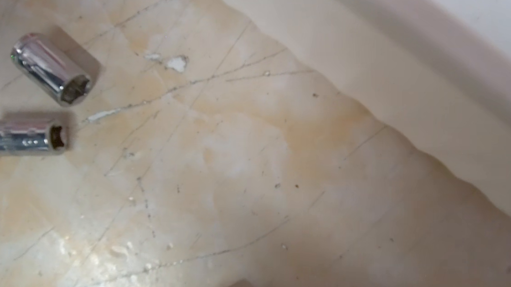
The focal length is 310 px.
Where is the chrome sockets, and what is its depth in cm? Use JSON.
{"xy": [52, 67], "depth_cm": 10.1}
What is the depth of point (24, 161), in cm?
11.2
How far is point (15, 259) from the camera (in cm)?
11.1
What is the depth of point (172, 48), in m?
0.11
